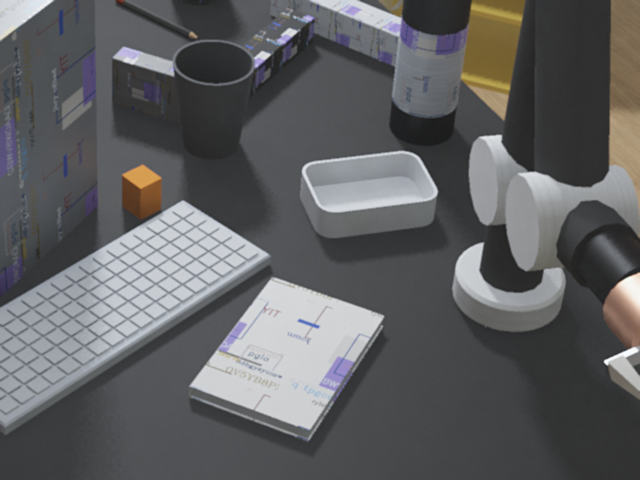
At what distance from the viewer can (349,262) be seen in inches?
71.13

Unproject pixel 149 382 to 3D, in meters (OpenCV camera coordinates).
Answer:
(-0.164, 0.137, 1.645)

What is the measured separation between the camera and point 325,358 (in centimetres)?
166.7

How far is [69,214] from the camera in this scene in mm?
1798

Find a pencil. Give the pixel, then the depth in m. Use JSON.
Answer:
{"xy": [157, 18], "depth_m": 2.143}

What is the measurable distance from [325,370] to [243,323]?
10.2 cm

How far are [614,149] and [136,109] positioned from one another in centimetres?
155.6

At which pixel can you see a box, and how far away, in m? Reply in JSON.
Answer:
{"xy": [144, 84], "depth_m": 1.967}

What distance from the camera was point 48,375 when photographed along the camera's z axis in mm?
1618

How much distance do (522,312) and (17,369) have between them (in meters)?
0.501

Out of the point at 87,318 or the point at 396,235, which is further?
the point at 396,235

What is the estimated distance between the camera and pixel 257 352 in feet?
5.468

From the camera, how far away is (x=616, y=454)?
1.613 m

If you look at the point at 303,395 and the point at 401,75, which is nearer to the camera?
the point at 303,395

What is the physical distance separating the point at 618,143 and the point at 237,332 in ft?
5.956

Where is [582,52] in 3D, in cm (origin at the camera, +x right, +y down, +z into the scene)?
(22.8, -16.3, 148.6)

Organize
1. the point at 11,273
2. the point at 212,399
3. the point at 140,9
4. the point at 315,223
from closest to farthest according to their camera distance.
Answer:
the point at 212,399 → the point at 11,273 → the point at 315,223 → the point at 140,9

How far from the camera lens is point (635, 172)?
3281mm

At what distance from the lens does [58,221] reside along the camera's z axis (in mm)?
1781
